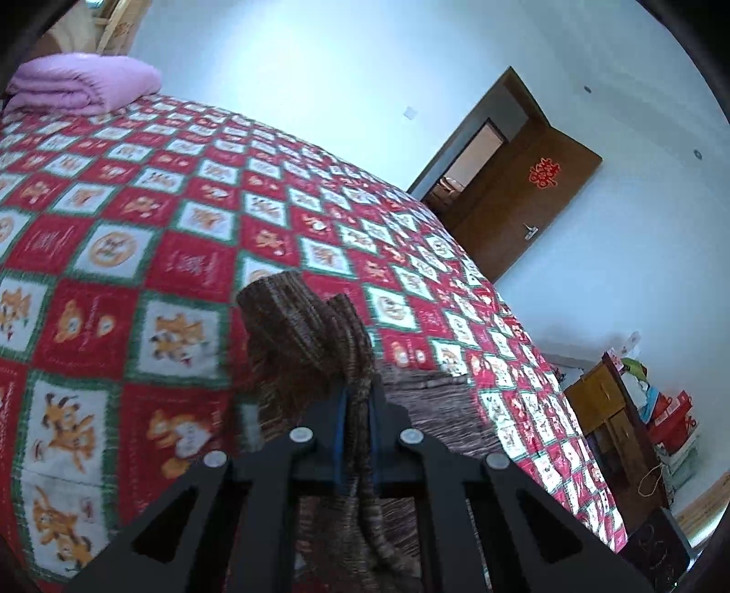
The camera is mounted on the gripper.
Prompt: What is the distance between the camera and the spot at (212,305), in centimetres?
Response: 25.0 centimetres

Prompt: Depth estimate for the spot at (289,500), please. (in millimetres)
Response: 51 millimetres

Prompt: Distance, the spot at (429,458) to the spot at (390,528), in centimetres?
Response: 19.8 centimetres

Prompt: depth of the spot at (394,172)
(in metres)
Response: 2.117 metres

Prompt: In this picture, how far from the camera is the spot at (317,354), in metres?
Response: 0.113 metres

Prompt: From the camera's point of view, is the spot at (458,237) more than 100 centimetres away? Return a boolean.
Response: True

